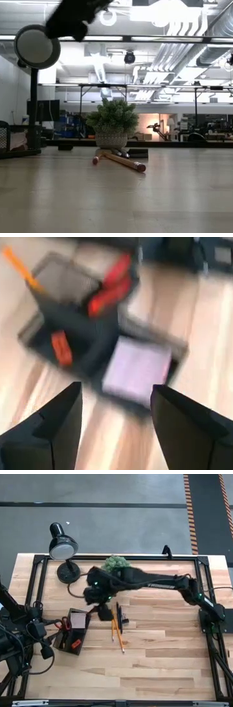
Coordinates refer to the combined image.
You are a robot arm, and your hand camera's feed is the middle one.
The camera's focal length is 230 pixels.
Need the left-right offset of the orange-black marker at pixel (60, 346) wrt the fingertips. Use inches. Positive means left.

2.5

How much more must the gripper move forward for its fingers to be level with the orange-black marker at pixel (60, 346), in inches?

8.7

